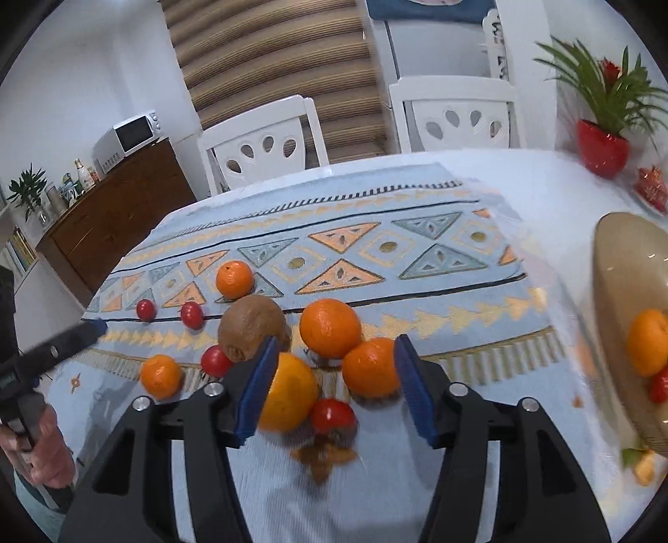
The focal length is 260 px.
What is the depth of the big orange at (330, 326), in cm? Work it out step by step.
True size ≈ 4.1 cm
Edges: (307, 346), (352, 309)
Size in the image = √((352 − 307)² + (346 − 309)²) = 58 px
Depth = focal length × true size ÷ size in the image = 260 × 4.1 ÷ 58 = 18.4 cm
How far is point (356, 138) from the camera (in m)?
1.542
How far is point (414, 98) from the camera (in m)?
0.486
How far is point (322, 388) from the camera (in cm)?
17.5
